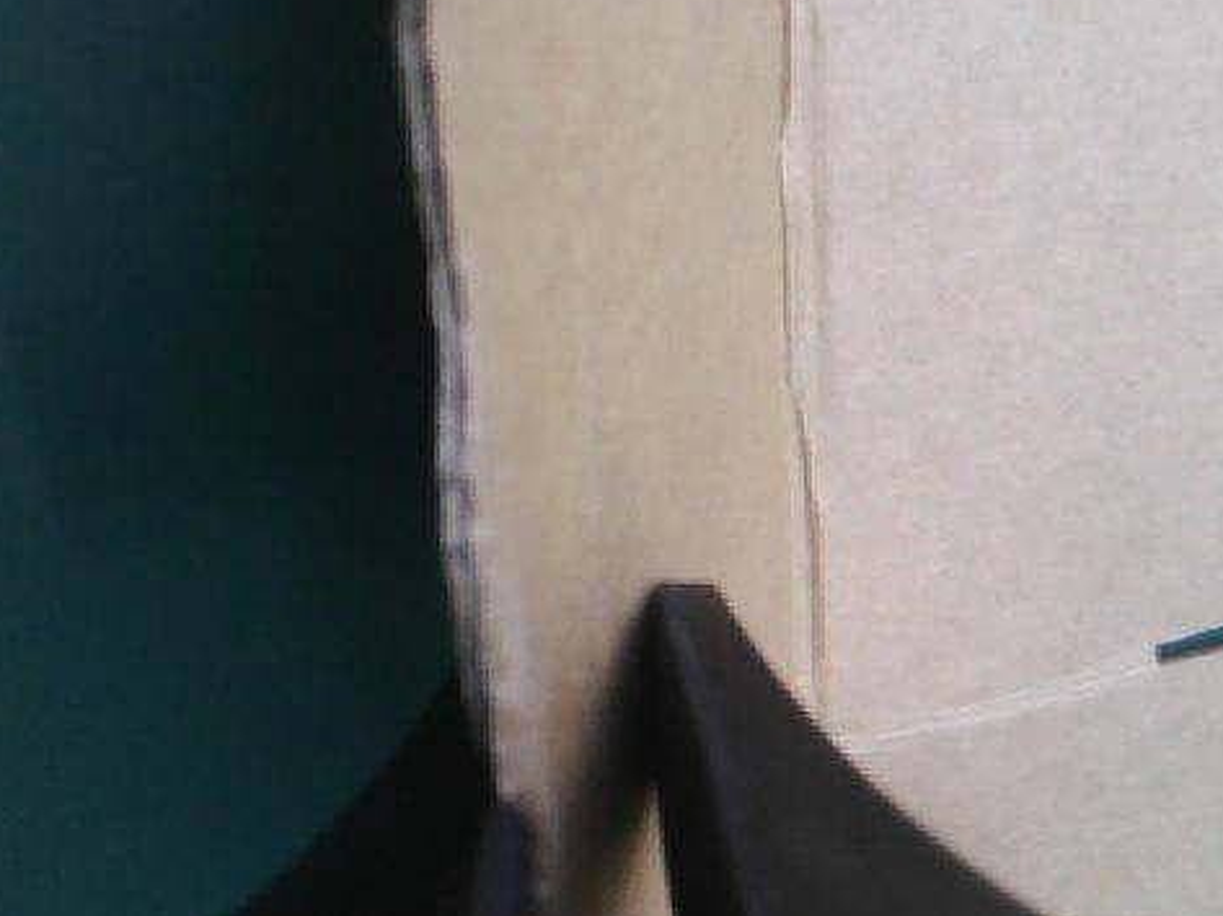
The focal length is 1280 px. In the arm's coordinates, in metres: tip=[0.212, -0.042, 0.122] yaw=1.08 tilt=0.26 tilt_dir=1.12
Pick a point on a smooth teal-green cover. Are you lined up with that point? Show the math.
Smooth teal-green cover: at (112, 622)
Going straight down, the gripper lands at: (608, 685)
Gap right in the image: about -0.049 m
Gap up in the image: about -0.014 m, after correcting for the viewing angle (in raw pixels, the point is above the landing spot)
Image right, in the arm's axes = (cos(yaw), sin(yaw)) = (cos(1.08), sin(1.08)) = (0.471, 0.882)
Image up, in the arm's axes = (-sin(yaw), cos(yaw)) = (-0.882, 0.471)
Move = gap right * image right + gap up * image up = -0.049 * (0.471, 0.882) + (-0.014) * (-0.882, 0.471) = (-0.011, -0.050) m
Goal = tip + move = (0.212, -0.042) + (-0.011, -0.050) = (0.201, -0.092) m
Distance to move = sqrt((-0.011)^2 + (-0.050)^2) = 0.051 m
Lined up (within 0.02 m)? 0.051 >= 0.02, so no
